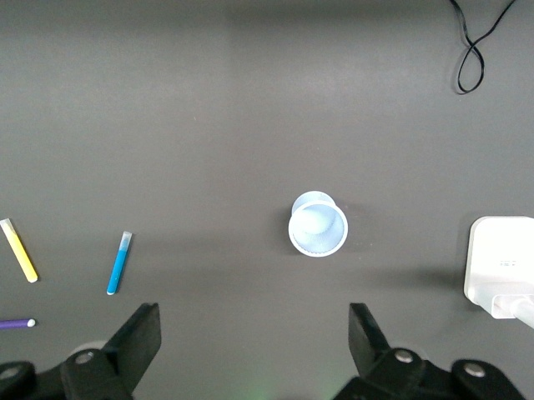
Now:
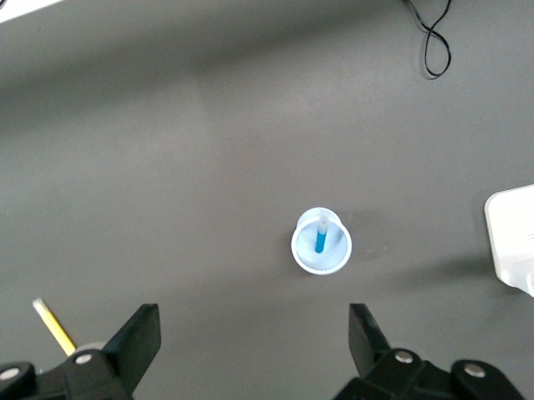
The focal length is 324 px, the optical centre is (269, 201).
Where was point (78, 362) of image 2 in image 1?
on the gripper
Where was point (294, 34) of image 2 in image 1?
[340, 11]
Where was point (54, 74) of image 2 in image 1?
out of view
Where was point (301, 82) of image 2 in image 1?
[335, 62]
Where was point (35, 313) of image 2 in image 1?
[2, 233]
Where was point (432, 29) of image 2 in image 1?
[474, 45]
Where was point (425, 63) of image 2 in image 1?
[457, 77]
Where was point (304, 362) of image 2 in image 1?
[268, 335]
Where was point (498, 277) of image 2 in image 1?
[465, 292]
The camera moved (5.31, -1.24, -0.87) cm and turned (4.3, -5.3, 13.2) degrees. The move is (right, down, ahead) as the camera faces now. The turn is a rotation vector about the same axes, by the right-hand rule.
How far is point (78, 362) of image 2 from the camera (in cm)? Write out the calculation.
Match in image 1: it moves with the camera, so can't triangulate
Depth ≈ 10.5 cm
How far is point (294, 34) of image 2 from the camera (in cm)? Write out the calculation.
Match in image 1: (340, 11)
Lens distortion: small
With the camera's turn undone = (340, 11) rotated by (-4.3, 5.3, -13.2) degrees = (326, 25)
Disparity in x = 326 − 294 = 32 px
Pixels from centre = 326 − 269 = 57 px
Depth = (focal length × move right − pixels from centre × move ahead) ÷ disparity = (324 × 5.31 − 57 × (-0.87)) ÷ 32 = (1720.44 − (-49.59)) ÷ 32 = 1770.03 ÷ 32 = 55.3 cm
